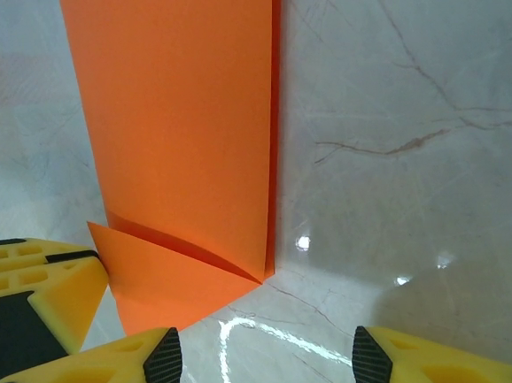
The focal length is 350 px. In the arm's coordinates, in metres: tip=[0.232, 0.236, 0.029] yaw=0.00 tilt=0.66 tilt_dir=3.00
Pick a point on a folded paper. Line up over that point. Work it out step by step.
Folded paper: pixel (186, 132)
Where the gripper would land: (307, 305)
Offset right in the picture ≈ -0.045 m
Offset up in the picture ≈ 0.050 m
Picture right, in the arm's axes = (cos(yaw), sin(yaw)) = (cos(0.00), sin(0.00)) = (1.000, 0.000)
Picture up, in the arm's axes = (-sin(yaw), cos(yaw)) = (0.000, 1.000)
Move = offset right × picture right + offset up × picture up = -0.045 × (1.000, 0.000) + 0.050 × (0.000, 1.000) = (-0.045, 0.050) m
Goal = tip + move = (0.232, 0.236) + (-0.045, 0.050) = (0.187, 0.286) m
Length of the move = √((-0.045)² + 0.050²) = 0.067 m
Lined up to begin with (within 0.02 m)? 0.067 ≥ 0.02, so no
